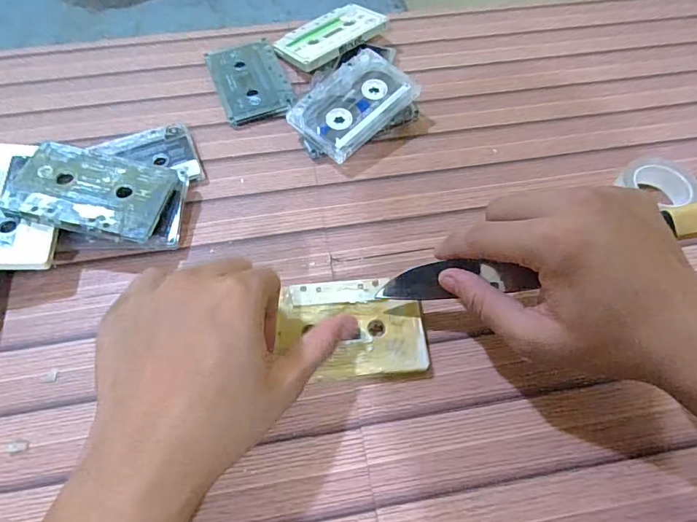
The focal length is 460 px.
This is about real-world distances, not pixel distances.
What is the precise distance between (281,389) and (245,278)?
5.9 cm

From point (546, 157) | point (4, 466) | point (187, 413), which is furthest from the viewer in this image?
point (546, 157)

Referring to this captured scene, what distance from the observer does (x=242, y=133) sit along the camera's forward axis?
1.313 ft

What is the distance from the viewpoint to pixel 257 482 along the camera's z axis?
25.1 centimetres

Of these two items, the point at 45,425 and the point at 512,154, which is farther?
the point at 512,154

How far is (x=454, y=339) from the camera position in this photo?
0.975 feet

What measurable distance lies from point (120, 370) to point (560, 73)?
0.454 metres

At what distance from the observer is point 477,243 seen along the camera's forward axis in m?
0.248

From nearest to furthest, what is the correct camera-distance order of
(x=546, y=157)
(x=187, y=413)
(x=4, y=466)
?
(x=187, y=413) → (x=4, y=466) → (x=546, y=157)

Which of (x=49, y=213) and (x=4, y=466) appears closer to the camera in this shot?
(x=4, y=466)

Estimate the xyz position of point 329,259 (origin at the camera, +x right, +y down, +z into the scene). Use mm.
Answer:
(-13, -1, 328)

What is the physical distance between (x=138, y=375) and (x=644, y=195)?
263 mm

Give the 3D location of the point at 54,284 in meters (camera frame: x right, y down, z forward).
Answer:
(-0.205, 0.016, 0.317)

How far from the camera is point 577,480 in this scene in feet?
0.828

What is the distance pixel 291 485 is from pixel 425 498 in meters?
0.073

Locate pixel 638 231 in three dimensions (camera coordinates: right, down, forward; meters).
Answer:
(0.137, -0.014, 0.216)

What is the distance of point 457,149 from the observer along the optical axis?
389 mm

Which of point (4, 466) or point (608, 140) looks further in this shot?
point (608, 140)

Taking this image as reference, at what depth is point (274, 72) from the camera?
42.3 cm

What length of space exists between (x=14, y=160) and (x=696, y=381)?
42.9 centimetres

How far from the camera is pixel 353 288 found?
30.3cm

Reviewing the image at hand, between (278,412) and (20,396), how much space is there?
0.170 meters

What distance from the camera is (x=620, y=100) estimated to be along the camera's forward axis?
0.419 m
